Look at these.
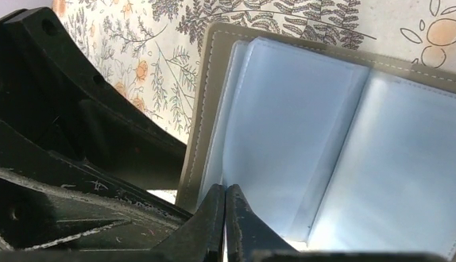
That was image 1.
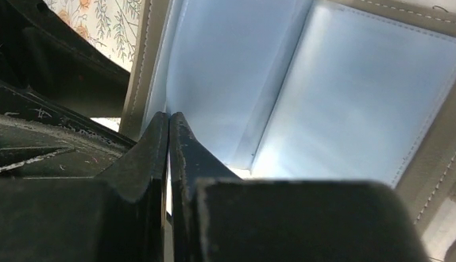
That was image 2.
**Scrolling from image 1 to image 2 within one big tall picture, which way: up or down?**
down

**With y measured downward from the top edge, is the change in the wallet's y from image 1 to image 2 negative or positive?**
negative

